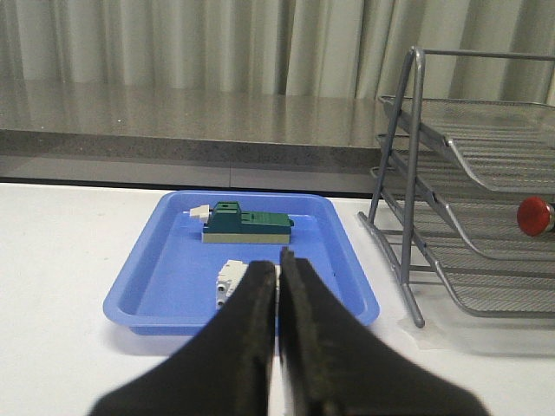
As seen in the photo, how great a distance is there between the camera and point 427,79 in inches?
45.98

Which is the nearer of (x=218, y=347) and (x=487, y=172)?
(x=218, y=347)

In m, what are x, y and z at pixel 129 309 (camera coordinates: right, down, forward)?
(-0.143, 0.115, 0.412)

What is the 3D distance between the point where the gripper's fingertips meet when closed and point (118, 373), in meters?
0.301

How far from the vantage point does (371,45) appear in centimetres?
109.4

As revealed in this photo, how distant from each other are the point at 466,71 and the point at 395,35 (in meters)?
0.250

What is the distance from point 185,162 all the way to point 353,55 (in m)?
0.590

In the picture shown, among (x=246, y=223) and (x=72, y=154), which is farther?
(x=72, y=154)

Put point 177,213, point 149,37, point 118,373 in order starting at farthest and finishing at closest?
1. point 149,37
2. point 177,213
3. point 118,373

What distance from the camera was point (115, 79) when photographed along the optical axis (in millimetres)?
1172

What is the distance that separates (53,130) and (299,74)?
617 millimetres

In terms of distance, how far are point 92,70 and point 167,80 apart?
0.669 feet

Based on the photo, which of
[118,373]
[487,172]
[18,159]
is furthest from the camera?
[18,159]

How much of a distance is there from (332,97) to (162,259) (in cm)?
76.3

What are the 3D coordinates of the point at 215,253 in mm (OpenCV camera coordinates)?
(-80, 80, 544)

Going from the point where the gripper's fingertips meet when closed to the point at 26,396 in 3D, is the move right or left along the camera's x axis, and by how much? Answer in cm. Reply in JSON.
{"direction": "left", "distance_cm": 19.4}

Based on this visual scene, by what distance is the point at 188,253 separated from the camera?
54.0 cm

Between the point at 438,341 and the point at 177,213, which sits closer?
the point at 438,341

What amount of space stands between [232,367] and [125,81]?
47.78 inches

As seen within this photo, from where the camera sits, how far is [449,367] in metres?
0.388

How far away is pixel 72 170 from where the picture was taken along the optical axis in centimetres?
73.2

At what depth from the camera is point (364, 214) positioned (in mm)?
671

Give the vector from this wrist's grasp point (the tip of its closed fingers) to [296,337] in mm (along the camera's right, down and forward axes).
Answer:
(4, -4, -31)

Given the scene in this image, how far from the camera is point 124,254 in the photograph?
0.539 meters

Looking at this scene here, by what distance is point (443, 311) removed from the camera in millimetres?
463

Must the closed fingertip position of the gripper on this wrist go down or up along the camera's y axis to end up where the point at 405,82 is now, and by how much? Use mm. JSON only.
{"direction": "up", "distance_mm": 165}

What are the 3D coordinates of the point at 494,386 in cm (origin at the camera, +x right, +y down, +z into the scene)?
(18.5, 16.8, 36.9)
